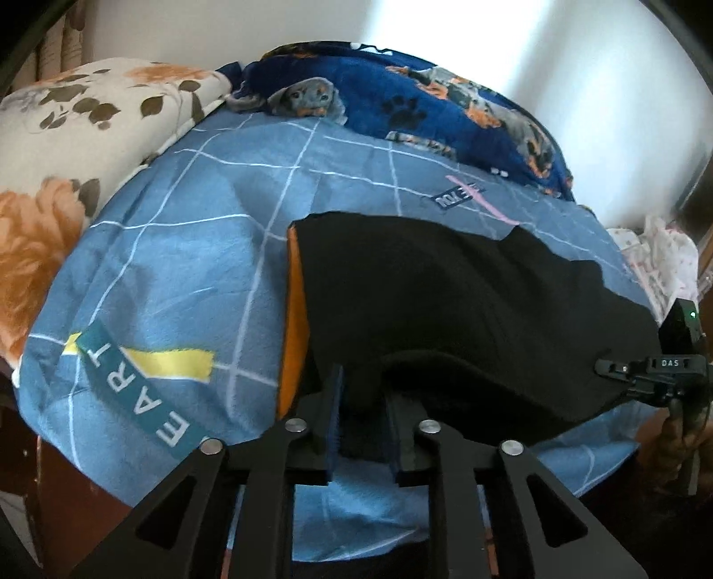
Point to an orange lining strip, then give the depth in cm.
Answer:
[294,312], 16.1 cm

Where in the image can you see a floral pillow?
(80,134)

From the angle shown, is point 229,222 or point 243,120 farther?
point 243,120

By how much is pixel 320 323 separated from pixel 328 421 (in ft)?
0.244

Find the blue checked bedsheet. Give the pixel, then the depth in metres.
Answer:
[178,250], 0.180 metres

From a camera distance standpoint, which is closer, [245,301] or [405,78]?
[245,301]

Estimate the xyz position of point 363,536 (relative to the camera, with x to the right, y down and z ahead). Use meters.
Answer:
(0.003, 0.128, 0.109)

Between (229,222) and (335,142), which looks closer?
(229,222)

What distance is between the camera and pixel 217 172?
0.816 feet

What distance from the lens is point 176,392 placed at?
0.128m

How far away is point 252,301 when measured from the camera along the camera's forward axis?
0.521 ft

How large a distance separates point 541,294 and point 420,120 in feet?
1.117

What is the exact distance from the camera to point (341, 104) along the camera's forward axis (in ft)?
1.193

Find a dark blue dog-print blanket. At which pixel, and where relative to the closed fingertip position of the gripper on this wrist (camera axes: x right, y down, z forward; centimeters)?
(424,103), offset (11.4, -37.5, 23.9)

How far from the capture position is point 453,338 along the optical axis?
0.163m

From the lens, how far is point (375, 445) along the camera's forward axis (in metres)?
0.120

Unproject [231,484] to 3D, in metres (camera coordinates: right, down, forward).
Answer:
(-0.035, 0.051, 0.058)

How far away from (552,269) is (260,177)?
1.208 feet

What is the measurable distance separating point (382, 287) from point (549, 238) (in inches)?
15.01

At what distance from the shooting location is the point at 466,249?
23.4cm

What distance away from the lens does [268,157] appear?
290 millimetres
